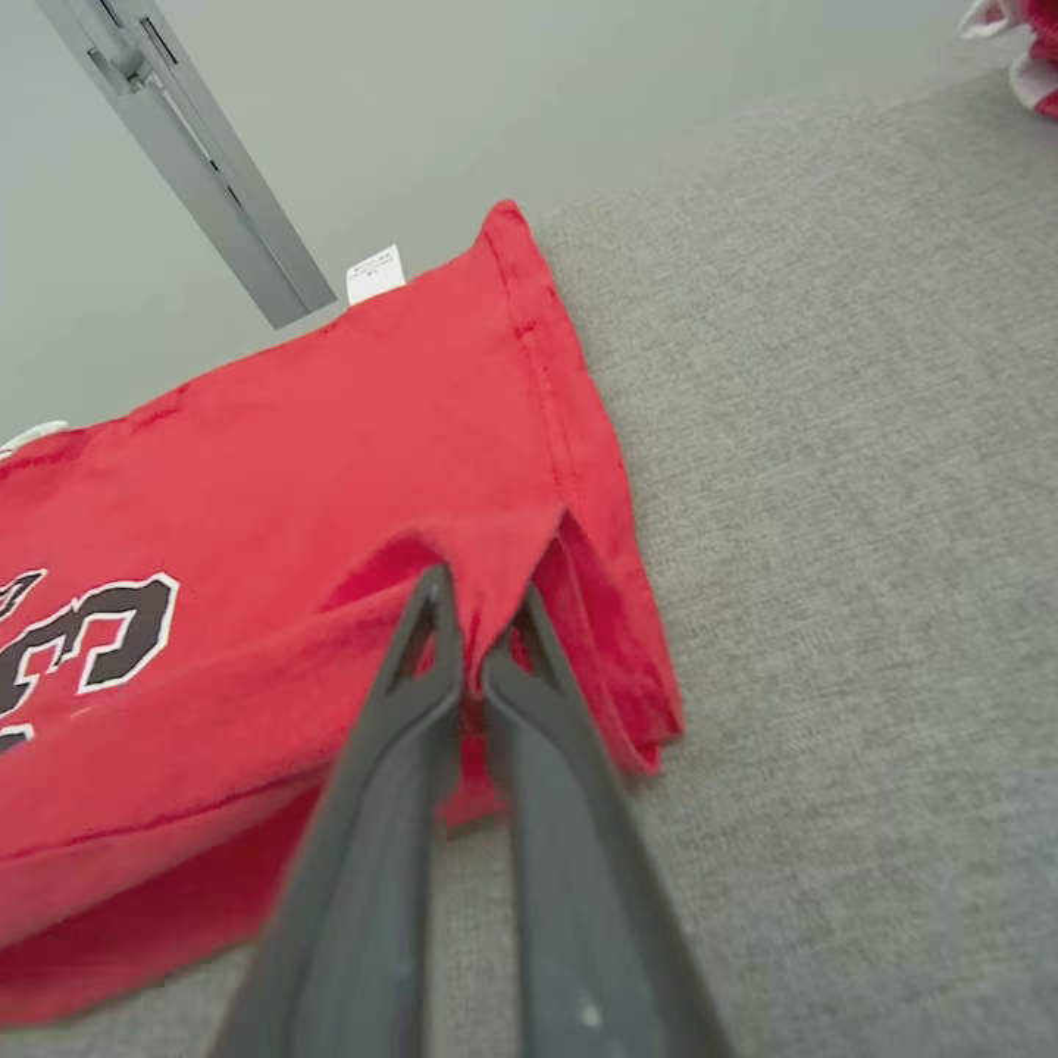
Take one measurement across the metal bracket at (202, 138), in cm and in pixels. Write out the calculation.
Real span: about 7.1 cm
Endpoints: (159, 169), (227, 122)
Span in the image = sqrt((227 - 159)^2 + (169 - 122)^2) = 83 px
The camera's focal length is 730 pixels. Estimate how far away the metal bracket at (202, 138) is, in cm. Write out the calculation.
Distance = focal length * real span / span in the image = 730 * 7.1 / 83 = 62.4 cm
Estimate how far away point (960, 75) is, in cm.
24.6
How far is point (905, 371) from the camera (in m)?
0.166
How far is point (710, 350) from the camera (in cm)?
20.0
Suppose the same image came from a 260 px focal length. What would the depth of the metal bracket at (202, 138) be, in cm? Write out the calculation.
Distance = focal length * real span / span in the image = 260 * 7.1 / 83 = 22.2 cm
